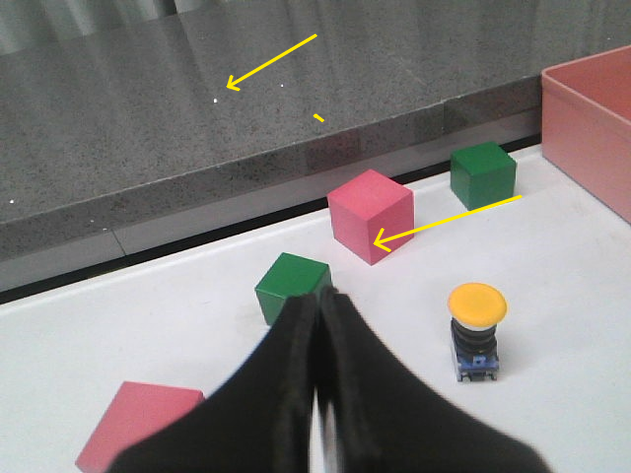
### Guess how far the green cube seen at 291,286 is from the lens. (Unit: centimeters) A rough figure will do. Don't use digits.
forty-one centimetres

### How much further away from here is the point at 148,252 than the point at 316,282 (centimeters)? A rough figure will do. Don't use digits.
twelve centimetres

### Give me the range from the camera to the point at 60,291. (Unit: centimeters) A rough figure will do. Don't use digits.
fifty-one centimetres

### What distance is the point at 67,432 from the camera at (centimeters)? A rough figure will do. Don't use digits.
thirty-eight centimetres

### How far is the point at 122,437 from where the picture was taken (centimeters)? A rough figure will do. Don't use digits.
thirty-one centimetres

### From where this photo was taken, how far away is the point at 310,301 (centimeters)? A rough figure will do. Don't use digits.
eleven centimetres

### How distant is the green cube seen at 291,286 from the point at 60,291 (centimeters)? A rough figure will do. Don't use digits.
twenty-seven centimetres

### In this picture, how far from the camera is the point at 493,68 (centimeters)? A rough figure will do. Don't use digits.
fifty-six centimetres

